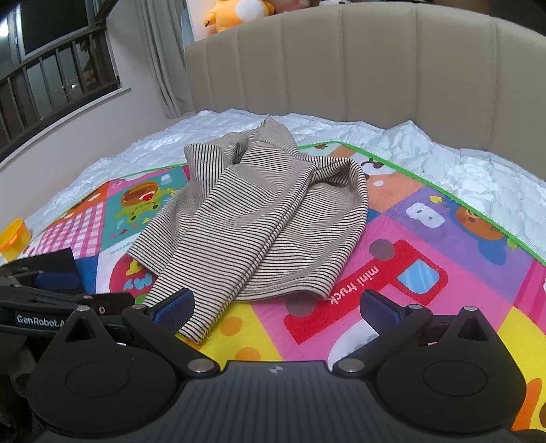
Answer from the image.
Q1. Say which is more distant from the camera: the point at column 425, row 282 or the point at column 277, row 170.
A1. point at column 277, row 170

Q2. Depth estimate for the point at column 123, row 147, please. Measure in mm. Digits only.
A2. 1497

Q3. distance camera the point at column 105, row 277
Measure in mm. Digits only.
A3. 299

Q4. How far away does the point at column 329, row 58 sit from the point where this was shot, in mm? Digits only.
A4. 531

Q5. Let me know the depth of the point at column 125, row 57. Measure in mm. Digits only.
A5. 1224

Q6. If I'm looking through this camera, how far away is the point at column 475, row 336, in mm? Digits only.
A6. 63

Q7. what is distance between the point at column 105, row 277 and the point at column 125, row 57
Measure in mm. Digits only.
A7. 1759

